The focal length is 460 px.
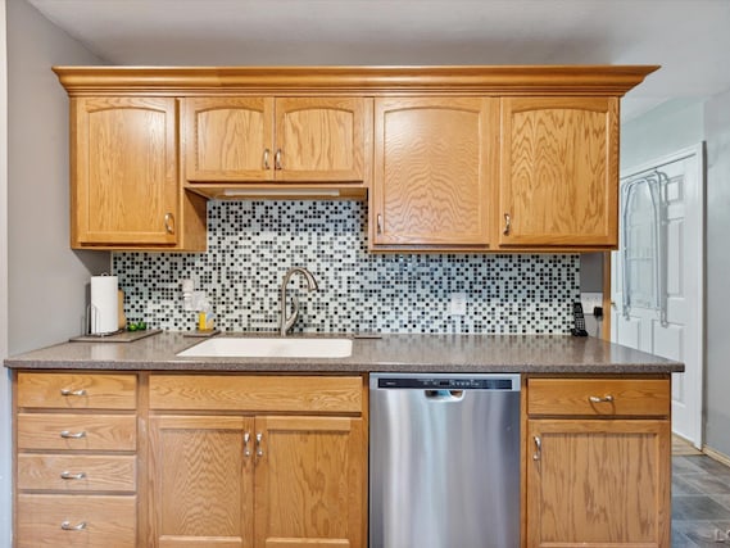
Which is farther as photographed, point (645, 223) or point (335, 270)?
point (645, 223)

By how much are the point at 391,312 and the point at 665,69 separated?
6.72 ft

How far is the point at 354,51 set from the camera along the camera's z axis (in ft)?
7.82

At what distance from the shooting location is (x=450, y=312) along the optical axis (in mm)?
2473

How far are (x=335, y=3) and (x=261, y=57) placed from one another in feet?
2.14

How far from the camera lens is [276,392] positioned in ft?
5.85

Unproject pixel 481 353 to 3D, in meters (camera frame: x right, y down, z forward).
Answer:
(0.49, 0.33, 1.95)

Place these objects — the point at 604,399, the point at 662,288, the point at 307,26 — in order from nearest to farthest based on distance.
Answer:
the point at 604,399 → the point at 307,26 → the point at 662,288

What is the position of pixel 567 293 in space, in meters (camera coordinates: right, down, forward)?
(1.08, 0.10, 2.50)

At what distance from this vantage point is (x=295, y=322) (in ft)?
8.22

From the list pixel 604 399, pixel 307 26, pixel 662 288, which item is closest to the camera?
pixel 604 399

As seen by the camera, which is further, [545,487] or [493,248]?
[493,248]

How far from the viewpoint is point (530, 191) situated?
2131mm

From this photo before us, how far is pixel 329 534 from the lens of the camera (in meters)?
1.78

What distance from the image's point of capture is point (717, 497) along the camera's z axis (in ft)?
8.73

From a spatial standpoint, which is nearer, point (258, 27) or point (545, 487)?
point (545, 487)

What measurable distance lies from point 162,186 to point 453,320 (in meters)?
1.59

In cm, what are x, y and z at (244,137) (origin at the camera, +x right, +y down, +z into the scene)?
(-56, -63, 213)

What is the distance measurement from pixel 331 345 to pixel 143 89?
4.91ft

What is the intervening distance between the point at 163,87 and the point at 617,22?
2.08m

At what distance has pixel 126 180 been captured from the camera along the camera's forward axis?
2.15 metres

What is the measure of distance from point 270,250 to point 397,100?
1.01 m

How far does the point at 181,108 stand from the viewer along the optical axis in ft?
7.01
